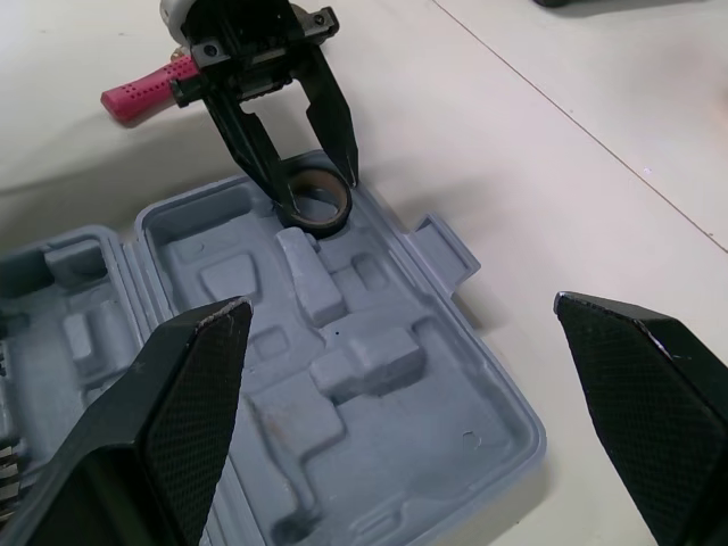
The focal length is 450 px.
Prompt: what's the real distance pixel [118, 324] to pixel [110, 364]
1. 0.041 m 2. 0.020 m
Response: 2

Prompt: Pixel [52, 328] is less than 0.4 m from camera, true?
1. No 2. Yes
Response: 2

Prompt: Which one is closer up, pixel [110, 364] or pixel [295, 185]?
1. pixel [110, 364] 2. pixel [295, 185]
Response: 1

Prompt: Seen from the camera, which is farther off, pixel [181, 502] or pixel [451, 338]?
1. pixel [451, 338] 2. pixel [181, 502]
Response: 1

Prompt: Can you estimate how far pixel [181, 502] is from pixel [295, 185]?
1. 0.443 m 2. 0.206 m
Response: 2

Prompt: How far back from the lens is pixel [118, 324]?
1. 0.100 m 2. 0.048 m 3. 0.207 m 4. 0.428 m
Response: 3

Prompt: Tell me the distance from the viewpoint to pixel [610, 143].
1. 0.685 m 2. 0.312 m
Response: 2

